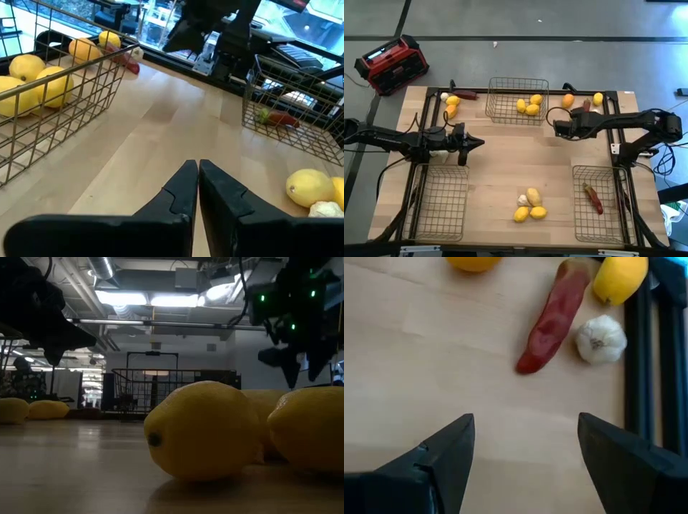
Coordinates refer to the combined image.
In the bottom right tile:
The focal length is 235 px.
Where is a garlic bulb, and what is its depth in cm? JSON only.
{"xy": [602, 341], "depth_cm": 23.1}
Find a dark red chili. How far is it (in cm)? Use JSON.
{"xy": [551, 321], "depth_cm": 22.2}
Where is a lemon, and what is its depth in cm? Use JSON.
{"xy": [620, 277], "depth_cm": 24.8}
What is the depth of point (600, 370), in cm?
26.6
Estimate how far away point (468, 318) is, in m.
0.223
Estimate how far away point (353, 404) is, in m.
0.180
